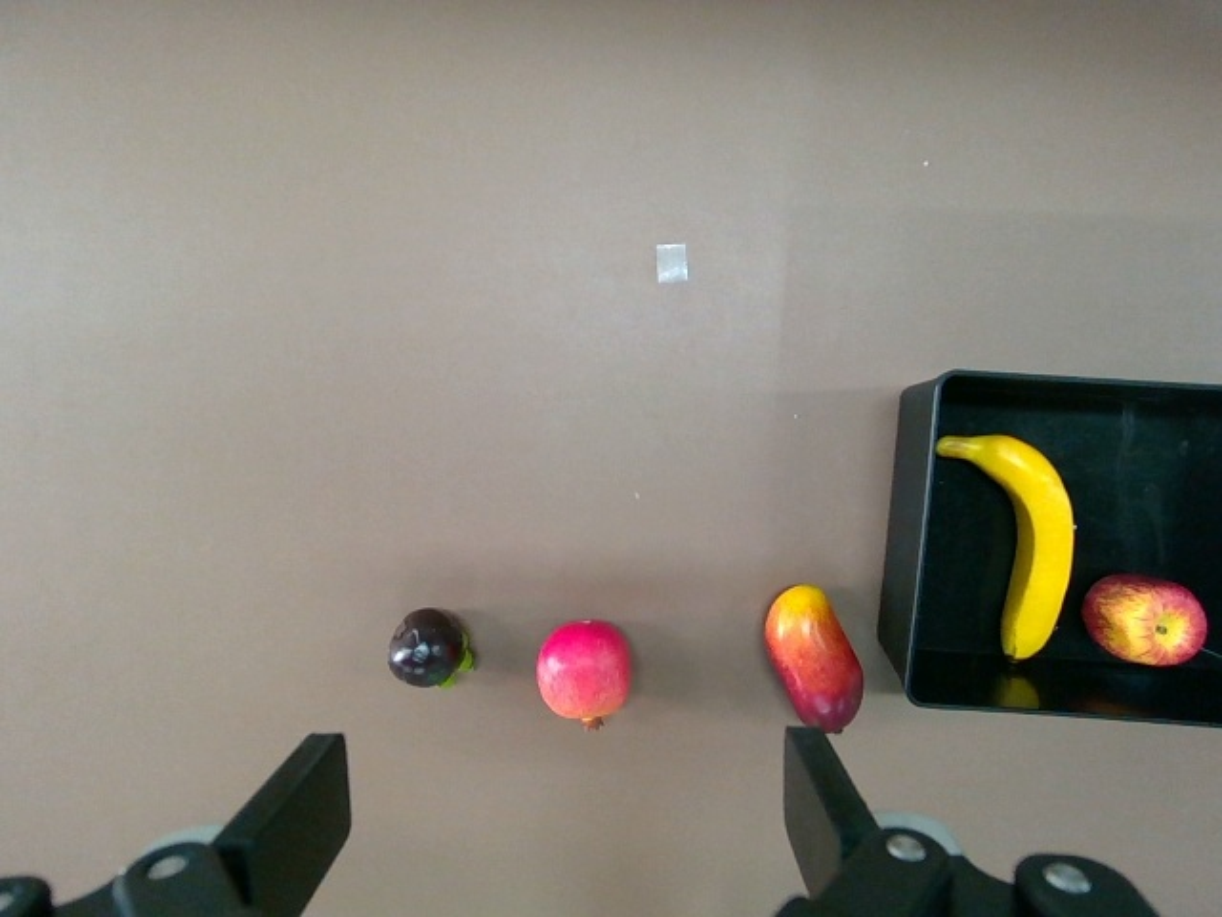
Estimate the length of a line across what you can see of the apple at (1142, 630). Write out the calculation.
Actual size: about 6.6 cm
Edges: (1136, 662), (1153, 578)
Size in the image = sqrt((1153 - 1136)^2 + (662 - 578)^2) = 86 px
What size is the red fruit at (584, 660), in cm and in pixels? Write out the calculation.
Actual size: about 8.1 cm
Edges: (584, 621), (584, 726)
Size in the image = 726 - 621 = 105 px
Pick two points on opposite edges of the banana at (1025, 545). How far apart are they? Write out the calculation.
Actual size: about 16.0 cm
Edges: (989, 435), (1053, 627)
Size in the image = sqrt((1053 - 989)^2 + (627 - 435)^2) = 202 px
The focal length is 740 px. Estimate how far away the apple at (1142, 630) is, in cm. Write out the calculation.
Distance = focal length * actual size / size in the image = 740 * 6.6 / 86 = 56.8 cm
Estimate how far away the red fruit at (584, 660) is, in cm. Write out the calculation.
Distance = focal length * actual size / size in the image = 740 * 8.1 / 105 = 57.1 cm
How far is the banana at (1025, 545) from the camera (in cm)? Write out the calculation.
Distance = focal length * actual size / size in the image = 740 * 16.0 / 202 = 58.6 cm
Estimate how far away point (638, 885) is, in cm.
65.9
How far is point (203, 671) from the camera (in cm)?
65.4
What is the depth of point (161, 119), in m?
0.602
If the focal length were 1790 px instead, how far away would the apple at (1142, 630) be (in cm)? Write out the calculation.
Distance = focal length * actual size / size in the image = 1790 * 6.6 / 86 = 137.4 cm
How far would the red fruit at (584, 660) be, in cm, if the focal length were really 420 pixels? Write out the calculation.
Distance = focal length * actual size / size in the image = 420 * 8.1 / 105 = 32.4 cm
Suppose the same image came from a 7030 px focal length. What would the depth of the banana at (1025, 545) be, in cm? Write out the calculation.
Distance = focal length * actual size / size in the image = 7030 * 16.0 / 202 = 556.8 cm
